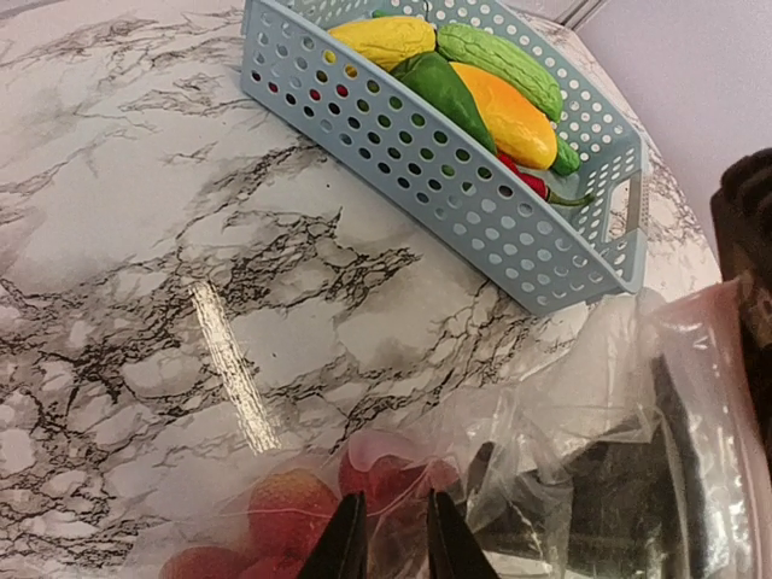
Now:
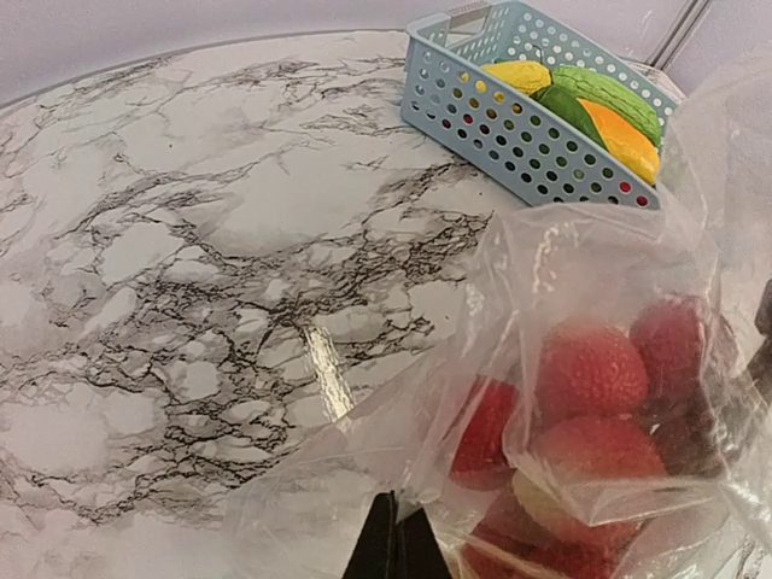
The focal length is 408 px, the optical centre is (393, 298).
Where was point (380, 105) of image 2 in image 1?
[220, 73]
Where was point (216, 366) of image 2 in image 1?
[28, 433]
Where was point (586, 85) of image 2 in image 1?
[478, 48]
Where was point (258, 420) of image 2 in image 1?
[78, 492]
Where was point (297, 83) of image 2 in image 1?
[126, 49]
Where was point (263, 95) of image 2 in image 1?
[84, 69]
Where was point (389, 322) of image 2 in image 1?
[205, 367]
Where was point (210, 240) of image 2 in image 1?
[10, 274]
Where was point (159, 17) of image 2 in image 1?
out of view
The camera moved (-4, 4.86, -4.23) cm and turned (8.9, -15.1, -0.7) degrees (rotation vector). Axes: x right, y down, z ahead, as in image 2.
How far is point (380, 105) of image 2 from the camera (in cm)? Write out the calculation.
In image 1: (220, 73)
Lens distortion: too large to triangulate
Depth: about 32.7 cm
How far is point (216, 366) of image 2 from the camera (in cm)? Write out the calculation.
In image 1: (28, 433)
Lens distortion: too large to triangulate
Depth: about 20.4 cm
